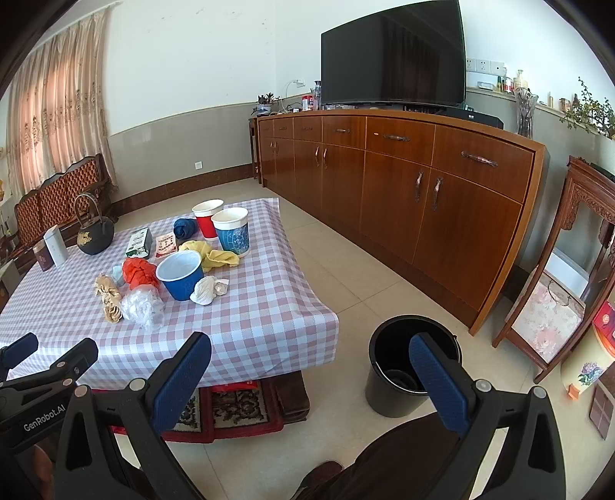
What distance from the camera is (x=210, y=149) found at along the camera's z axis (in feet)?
7.71

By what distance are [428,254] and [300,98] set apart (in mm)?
1928

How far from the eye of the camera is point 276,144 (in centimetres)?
181.8

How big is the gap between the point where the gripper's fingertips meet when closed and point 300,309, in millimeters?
207

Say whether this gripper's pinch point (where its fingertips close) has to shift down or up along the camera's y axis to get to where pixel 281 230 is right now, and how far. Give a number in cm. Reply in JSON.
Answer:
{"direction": "up", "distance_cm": 12.3}

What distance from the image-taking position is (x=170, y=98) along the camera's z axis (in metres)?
1.77

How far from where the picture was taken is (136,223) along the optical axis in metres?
1.86

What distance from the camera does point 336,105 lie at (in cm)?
130.1

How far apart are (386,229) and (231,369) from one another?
0.96 metres

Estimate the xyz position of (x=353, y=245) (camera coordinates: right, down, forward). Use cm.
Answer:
(25.2, -11.0, 135.6)

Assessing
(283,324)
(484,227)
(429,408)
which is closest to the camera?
(283,324)

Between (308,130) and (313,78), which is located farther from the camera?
(313,78)

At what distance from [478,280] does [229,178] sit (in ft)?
9.08

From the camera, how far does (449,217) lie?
757 millimetres

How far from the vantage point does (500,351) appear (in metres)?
0.68

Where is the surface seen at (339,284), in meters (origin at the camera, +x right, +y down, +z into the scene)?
(0.134, 0.091, 1.077)

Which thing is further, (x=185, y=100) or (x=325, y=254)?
(x=185, y=100)

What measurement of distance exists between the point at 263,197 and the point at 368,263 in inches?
52.85

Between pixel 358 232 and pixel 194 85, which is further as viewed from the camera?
pixel 194 85

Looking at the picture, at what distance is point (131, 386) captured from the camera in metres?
0.06

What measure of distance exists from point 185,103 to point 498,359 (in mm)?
3289

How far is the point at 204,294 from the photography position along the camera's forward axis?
32.4 centimetres

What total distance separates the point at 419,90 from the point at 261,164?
176.1 cm

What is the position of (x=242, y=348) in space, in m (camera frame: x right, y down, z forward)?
(-0.093, 0.116, 0.304)

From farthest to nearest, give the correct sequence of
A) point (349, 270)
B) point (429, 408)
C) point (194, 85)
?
1. point (194, 85)
2. point (349, 270)
3. point (429, 408)

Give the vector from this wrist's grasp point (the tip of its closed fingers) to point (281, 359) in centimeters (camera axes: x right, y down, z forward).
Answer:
(-4.4, 11.0, 21.3)

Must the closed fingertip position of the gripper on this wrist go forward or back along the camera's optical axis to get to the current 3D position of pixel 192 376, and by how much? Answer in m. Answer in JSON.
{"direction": "back", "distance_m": 0.042}
